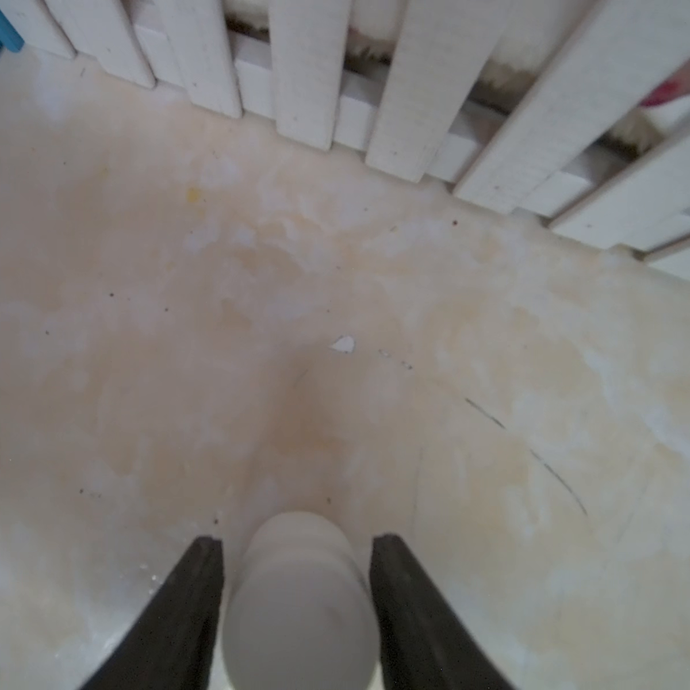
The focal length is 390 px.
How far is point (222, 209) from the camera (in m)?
0.13
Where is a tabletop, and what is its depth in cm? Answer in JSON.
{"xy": [33, 299], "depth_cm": 12.6}
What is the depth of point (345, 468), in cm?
11.9
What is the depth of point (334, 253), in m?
0.13
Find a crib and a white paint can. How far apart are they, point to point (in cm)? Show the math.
Crib: pixel (408, 90), depth ~ 9.6 cm
White paint can: pixel (298, 603), depth ~ 8.2 cm
Offset across the image ~ 11.3 cm
Depth offset = 9.6 - 8.2 = 1.4 cm
Total distance = sqrt(offset across the image**2 + depth offset**2) = sqrt(11.3**2 + 1.4**2) = 11.4 cm
